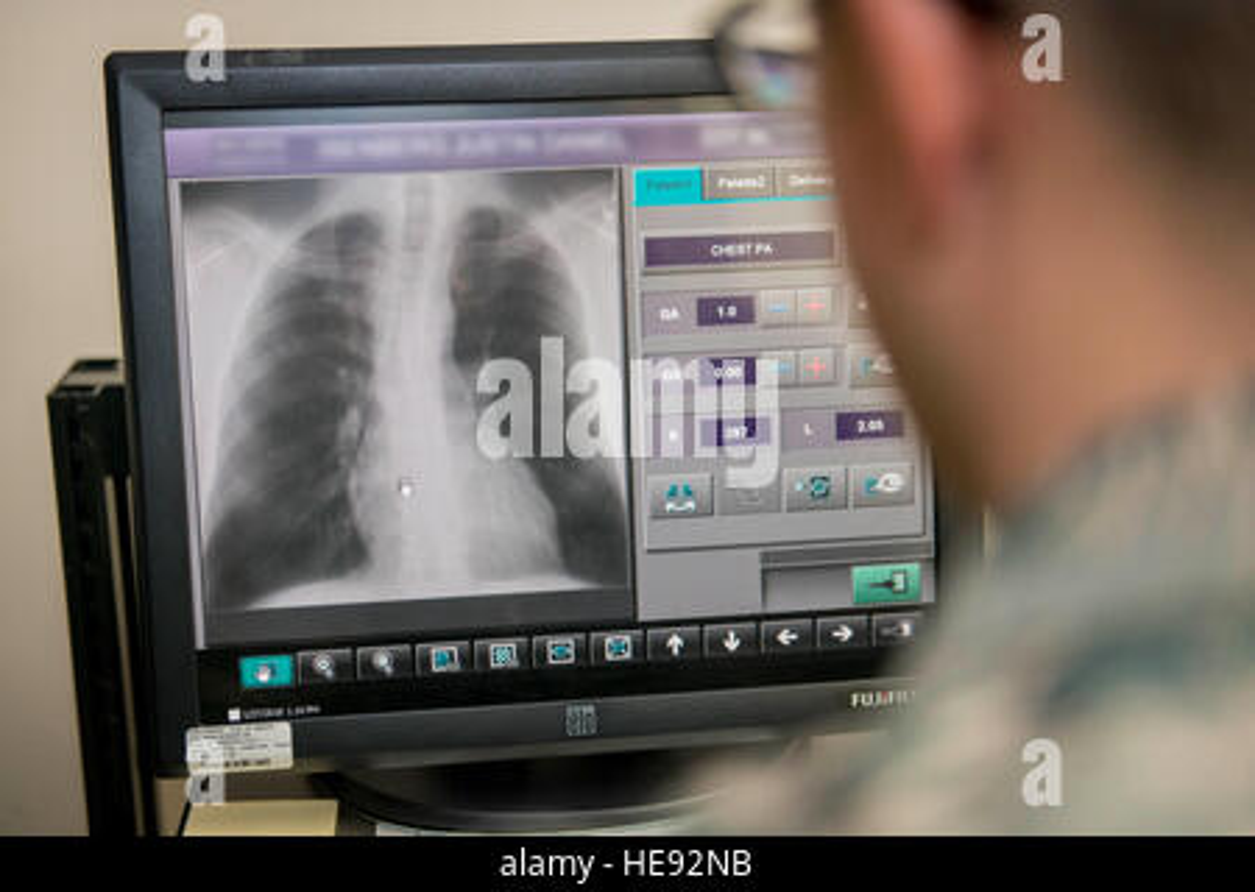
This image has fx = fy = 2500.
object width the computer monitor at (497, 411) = 390 mm.
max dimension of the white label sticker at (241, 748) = 46 mm.
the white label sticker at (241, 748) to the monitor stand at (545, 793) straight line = 139 mm.
